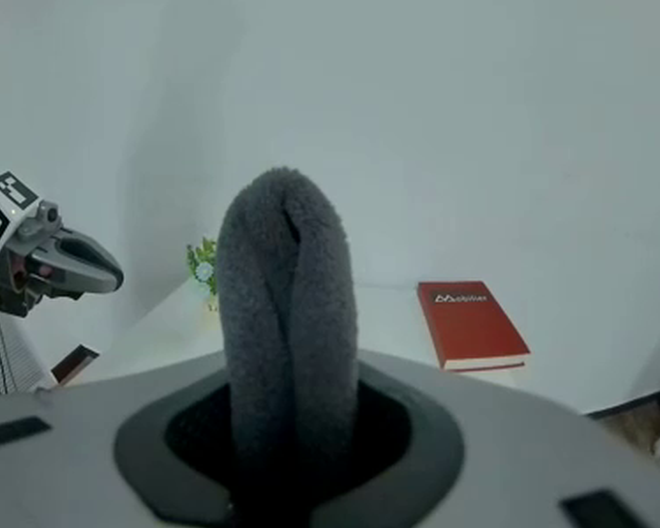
- camera range to the spot at column 152, row 161: 62 cm
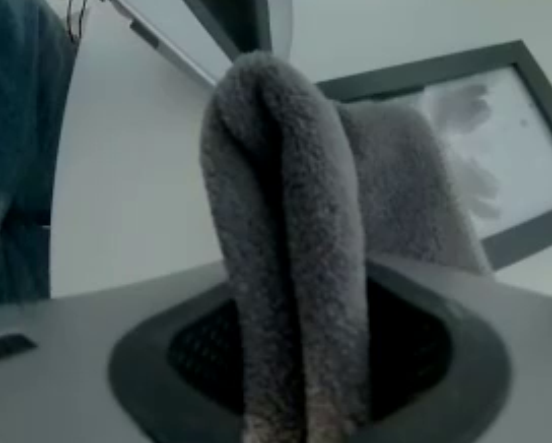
- camera range to the spot at column 216, row 297: 8 cm
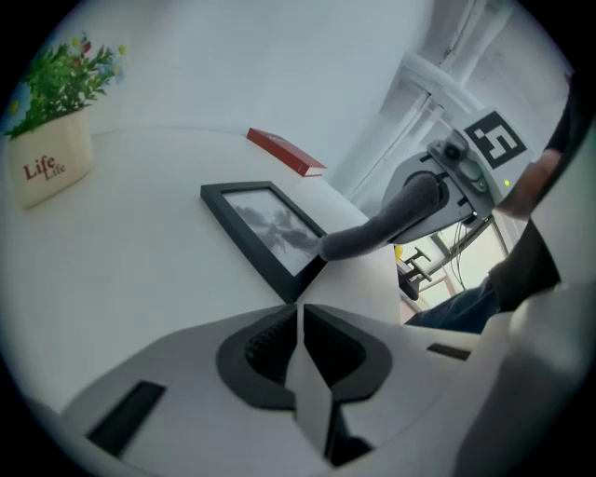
- camera range to the spot at column 256, row 220: 15 cm
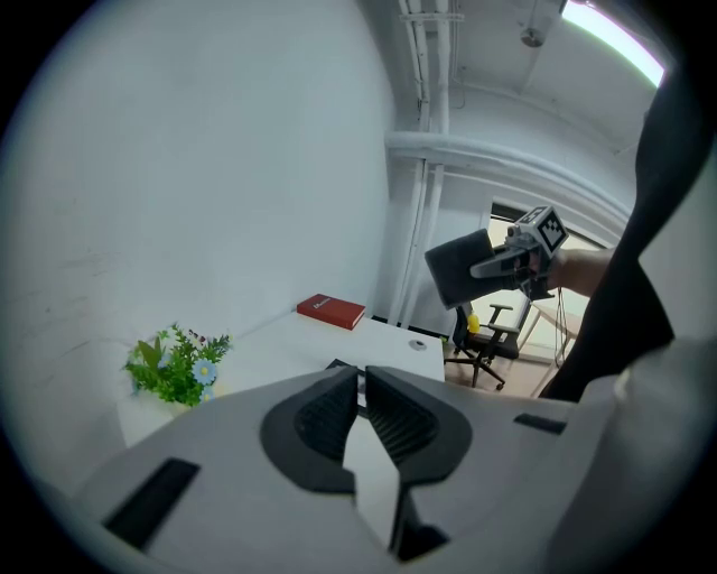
- camera range to the spot at column 249, row 231: 42 cm
